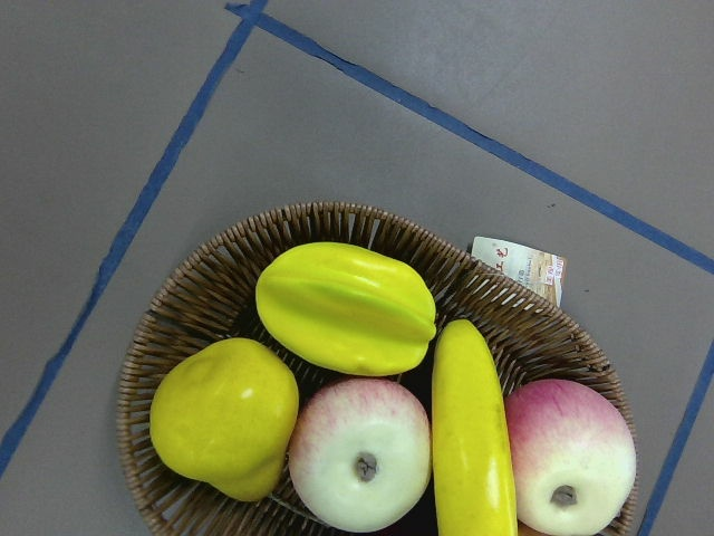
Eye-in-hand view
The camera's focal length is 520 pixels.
Looking at point (389, 77) and point (389, 261), the camera sits closer to point (389, 261).
The image puts point (121, 344) at a depth of 13 inches.
Measured from the camera, point (201, 451) is 10 inches away.
The depth of point (562, 102) is 15 inches.
